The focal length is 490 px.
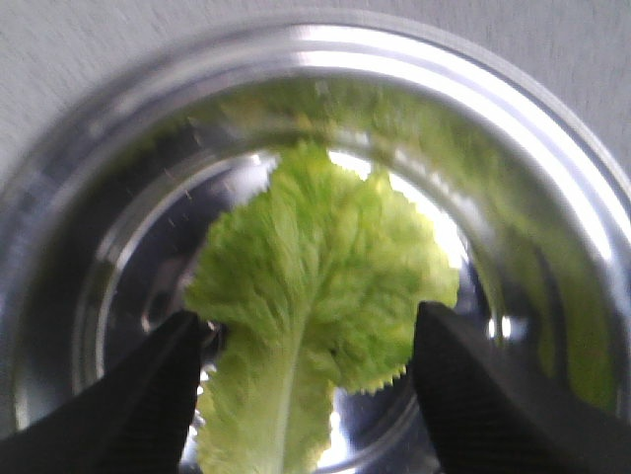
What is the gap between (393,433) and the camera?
0.21 metres

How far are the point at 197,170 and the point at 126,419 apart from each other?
5.57 inches

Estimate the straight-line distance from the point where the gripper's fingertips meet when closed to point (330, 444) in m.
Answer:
0.10

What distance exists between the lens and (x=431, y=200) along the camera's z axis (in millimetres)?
248

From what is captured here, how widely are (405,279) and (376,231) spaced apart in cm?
2.8

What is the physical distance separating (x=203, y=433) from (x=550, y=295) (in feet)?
0.49

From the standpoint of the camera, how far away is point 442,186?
0.24 metres

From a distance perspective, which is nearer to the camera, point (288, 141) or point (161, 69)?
point (161, 69)

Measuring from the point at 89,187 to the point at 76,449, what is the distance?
0.412ft

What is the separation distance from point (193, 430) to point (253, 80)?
146mm

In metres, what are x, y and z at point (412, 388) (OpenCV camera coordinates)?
(0.051, 0.081, 0.234)

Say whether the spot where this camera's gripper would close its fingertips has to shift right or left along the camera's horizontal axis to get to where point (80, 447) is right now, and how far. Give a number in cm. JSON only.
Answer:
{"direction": "left", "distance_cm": 2.9}

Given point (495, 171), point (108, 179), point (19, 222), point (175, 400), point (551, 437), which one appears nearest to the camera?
point (551, 437)

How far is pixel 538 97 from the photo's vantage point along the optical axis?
19.3 cm

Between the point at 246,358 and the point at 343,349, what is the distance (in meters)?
0.04

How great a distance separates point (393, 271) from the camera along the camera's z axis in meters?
0.24

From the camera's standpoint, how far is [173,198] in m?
0.21

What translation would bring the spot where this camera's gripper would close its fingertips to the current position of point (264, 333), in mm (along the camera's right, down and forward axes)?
(-18, 21, 96)

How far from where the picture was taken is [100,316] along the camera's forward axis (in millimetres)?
198

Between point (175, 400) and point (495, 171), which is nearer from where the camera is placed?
point (175, 400)

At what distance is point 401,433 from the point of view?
0.695 ft

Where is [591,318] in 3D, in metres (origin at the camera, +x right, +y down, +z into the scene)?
(0.109, 0.038, 0.187)

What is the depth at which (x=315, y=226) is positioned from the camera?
239 millimetres

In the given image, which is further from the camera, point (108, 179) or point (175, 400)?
point (108, 179)

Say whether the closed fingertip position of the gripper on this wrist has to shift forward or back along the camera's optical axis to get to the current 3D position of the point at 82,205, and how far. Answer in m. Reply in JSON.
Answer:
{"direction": "forward", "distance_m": 0.054}

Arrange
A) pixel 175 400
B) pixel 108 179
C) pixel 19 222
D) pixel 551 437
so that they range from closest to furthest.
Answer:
pixel 551 437 → pixel 175 400 → pixel 19 222 → pixel 108 179

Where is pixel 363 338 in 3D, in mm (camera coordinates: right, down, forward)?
(27, 56, 226)
